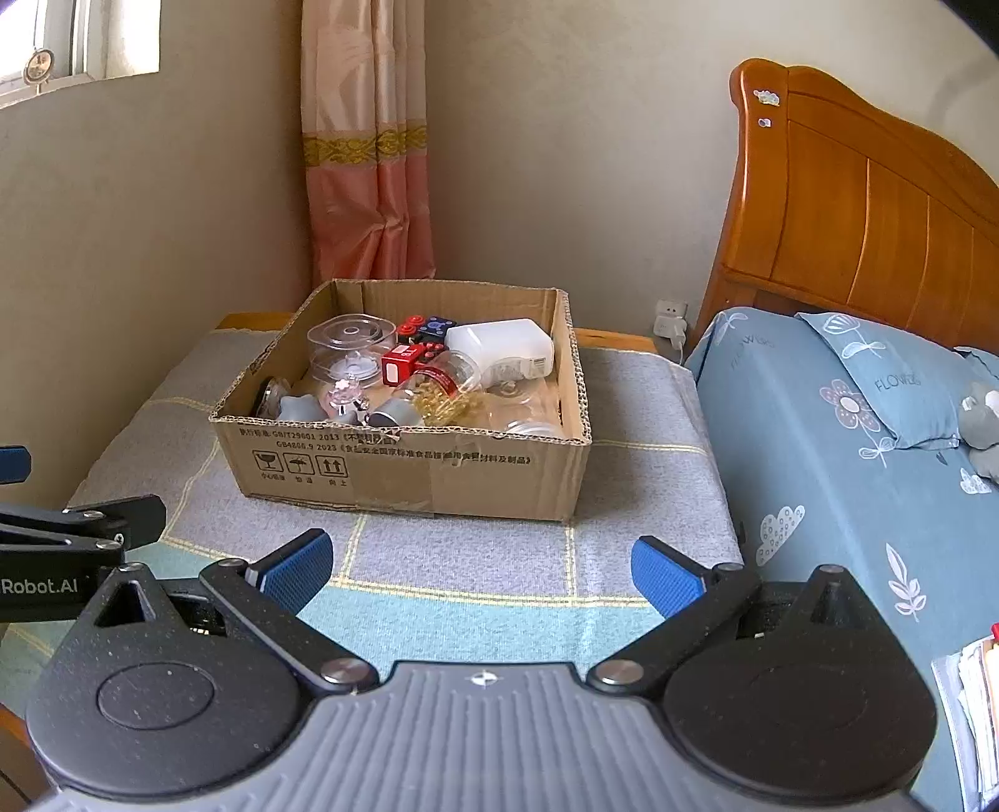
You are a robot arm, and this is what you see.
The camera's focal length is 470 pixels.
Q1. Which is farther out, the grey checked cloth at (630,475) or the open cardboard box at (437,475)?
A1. The grey checked cloth is deeper.

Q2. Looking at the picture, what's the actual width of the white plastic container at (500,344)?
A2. It's about 3 in across.

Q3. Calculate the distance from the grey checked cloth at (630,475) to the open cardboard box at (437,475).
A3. Estimated: 7 in.

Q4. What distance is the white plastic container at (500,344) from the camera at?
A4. Roughly 16 in.

